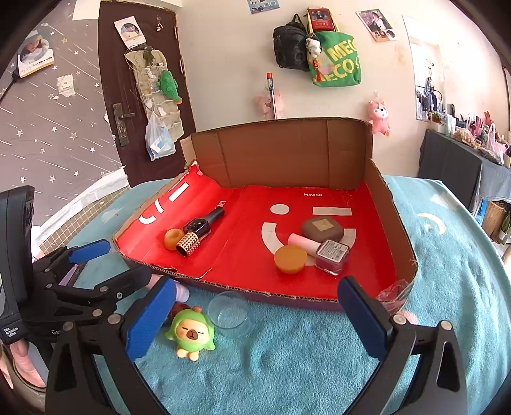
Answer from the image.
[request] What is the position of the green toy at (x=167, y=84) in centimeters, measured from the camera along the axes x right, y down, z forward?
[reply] [-57.5, -89.8, 94.9]
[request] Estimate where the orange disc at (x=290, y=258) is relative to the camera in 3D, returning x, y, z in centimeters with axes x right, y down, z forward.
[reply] [3.8, 4.1, 21.4]
